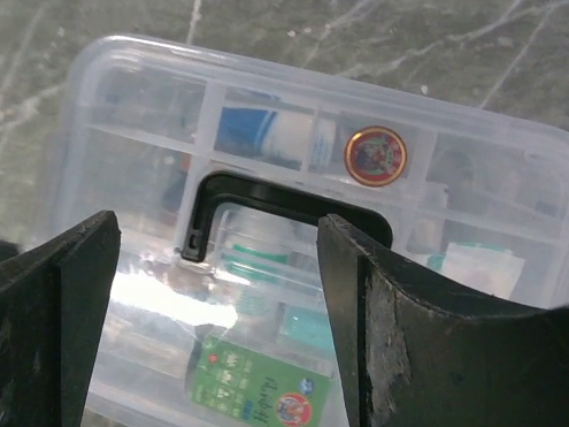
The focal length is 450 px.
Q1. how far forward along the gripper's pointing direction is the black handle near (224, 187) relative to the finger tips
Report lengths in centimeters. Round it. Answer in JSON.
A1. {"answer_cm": 3}

